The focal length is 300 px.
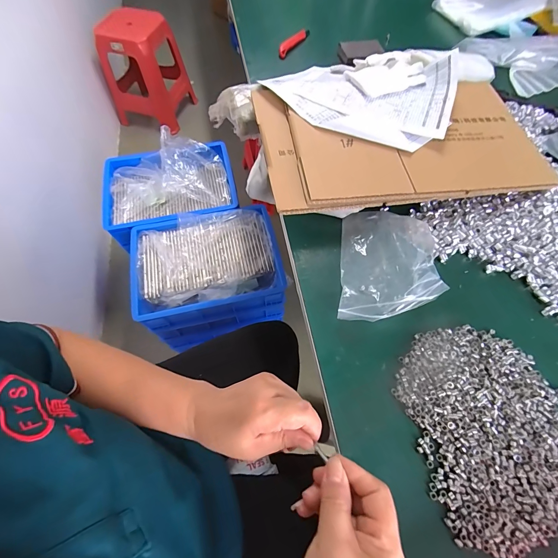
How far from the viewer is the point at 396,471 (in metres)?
0.335

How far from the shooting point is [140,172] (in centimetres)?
98.4

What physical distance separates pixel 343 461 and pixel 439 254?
34.1cm

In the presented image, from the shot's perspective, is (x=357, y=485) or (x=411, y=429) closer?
(x=357, y=485)

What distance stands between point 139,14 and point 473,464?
186.9 cm

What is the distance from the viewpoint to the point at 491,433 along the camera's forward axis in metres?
0.346

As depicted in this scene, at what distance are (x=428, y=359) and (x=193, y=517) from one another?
31.3 cm

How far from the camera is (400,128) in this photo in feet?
1.632

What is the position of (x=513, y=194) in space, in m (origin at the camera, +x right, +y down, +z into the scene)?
(0.396, -0.143, 0.501)

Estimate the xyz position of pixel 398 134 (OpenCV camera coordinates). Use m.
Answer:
(0.199, -0.239, 0.492)

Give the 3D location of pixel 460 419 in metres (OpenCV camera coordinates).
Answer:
(0.215, 0.166, 0.351)

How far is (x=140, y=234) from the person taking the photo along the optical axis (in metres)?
0.885

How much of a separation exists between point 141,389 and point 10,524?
6.62 inches

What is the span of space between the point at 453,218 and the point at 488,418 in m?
0.297

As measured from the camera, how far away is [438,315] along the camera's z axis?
414 millimetres

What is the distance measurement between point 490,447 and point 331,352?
20.5 centimetres

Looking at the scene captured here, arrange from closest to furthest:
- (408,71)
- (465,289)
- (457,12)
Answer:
1. (465,289)
2. (408,71)
3. (457,12)

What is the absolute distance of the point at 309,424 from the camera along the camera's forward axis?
267 millimetres

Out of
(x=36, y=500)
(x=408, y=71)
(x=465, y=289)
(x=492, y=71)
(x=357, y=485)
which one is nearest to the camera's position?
(x=36, y=500)

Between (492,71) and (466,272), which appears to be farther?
(492,71)

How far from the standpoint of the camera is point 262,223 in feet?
2.931

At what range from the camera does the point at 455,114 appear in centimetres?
52.7

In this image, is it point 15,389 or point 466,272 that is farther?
point 466,272
